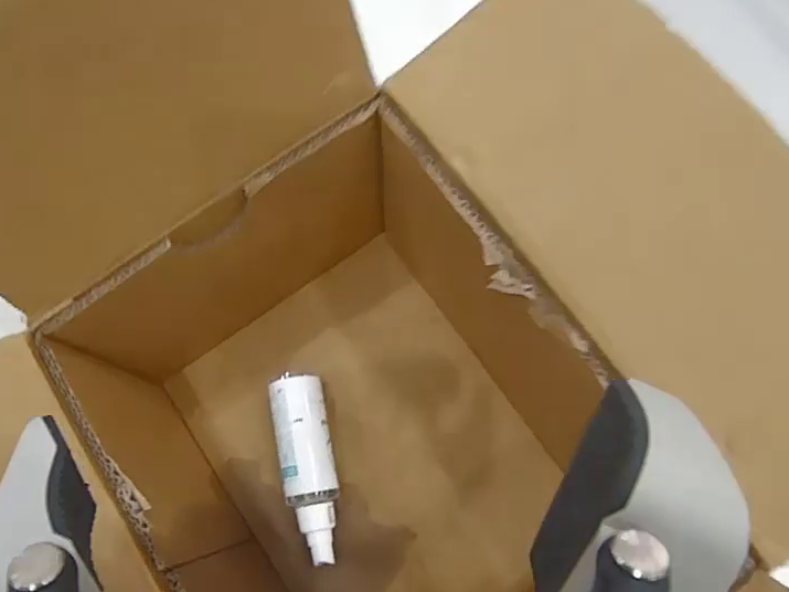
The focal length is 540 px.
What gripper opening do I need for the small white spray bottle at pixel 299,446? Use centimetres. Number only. 3.8
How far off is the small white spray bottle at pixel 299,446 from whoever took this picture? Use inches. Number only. 14.6
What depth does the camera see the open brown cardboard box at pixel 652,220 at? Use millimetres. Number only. 242
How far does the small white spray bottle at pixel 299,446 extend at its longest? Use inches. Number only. 5.2
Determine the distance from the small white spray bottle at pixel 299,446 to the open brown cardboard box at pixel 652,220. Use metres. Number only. 0.252
